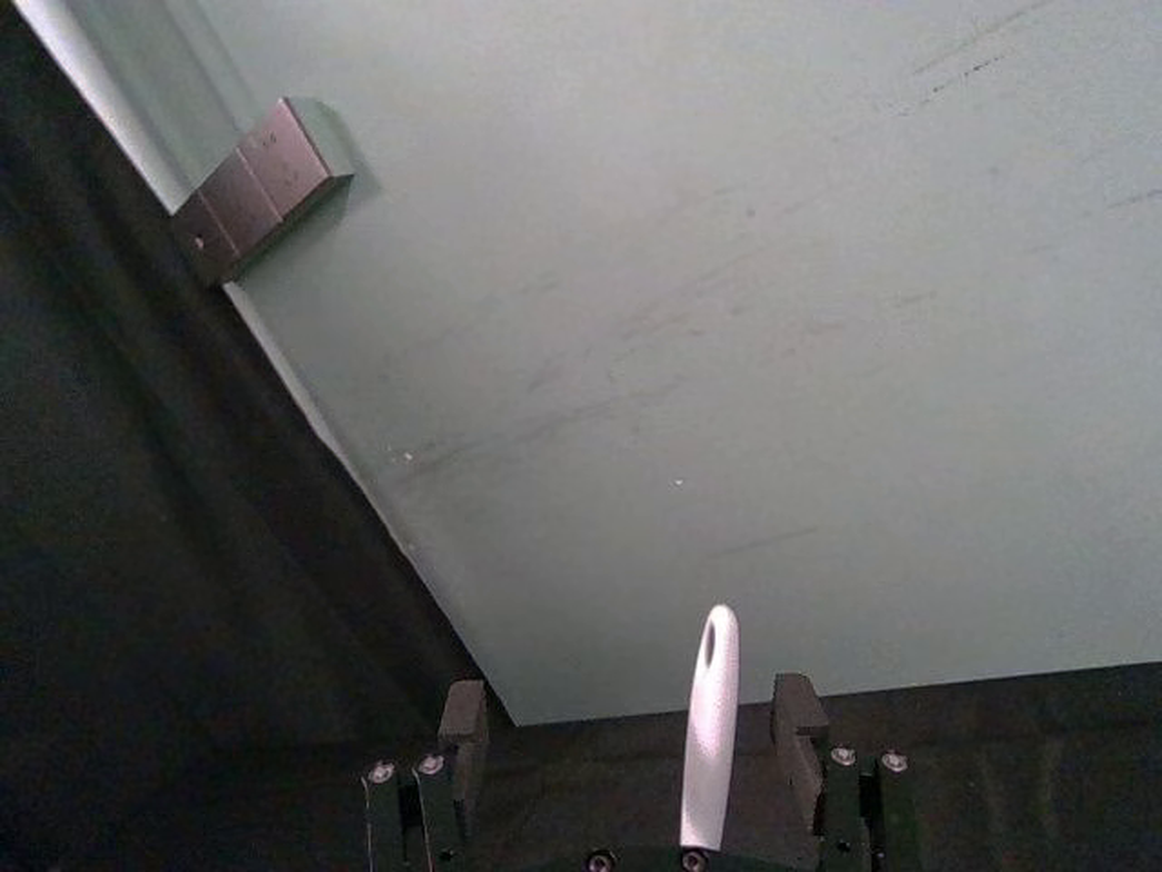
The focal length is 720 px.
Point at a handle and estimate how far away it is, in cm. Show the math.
Pixel: (716, 667)
Opposite edges: (689, 725), (734, 729)
Size in the image = sqrt((734 - 689)**2 + (729 - 725)**2) = 45 px
True size ~ 1.1 cm
Depth = focal length * true size / size in the image = 720 * 1.1 / 45 = 17.6 cm
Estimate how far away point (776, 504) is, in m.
0.71
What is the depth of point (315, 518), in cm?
90.7
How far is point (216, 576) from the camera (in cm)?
86.4
